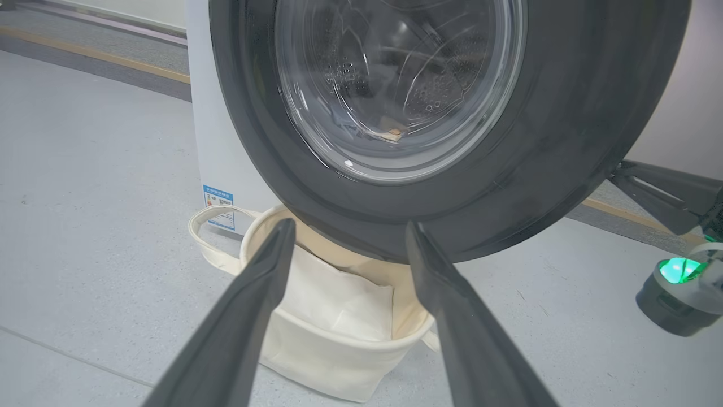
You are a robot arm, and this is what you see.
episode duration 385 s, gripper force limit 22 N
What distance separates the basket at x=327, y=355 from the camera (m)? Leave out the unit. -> 0.364
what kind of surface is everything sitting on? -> a pale grey, speckled floor
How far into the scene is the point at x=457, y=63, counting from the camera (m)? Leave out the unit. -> 0.386
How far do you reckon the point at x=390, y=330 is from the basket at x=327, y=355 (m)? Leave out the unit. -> 0.155
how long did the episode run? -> The episode ran for 385 s.
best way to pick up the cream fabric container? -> grip its rim or a handle
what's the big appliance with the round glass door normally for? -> washing clothes
